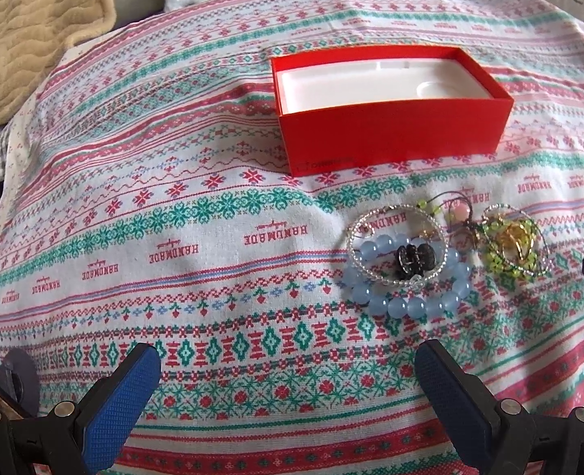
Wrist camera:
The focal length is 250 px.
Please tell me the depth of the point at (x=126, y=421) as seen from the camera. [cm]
7.4 centimeters
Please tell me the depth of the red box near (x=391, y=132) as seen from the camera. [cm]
19.2 centimeters
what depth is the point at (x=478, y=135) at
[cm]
19.3 centimeters
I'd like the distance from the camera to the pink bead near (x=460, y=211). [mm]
183 millimeters
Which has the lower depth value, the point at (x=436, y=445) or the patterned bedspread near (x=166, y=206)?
the point at (x=436, y=445)
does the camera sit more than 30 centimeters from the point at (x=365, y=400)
nope
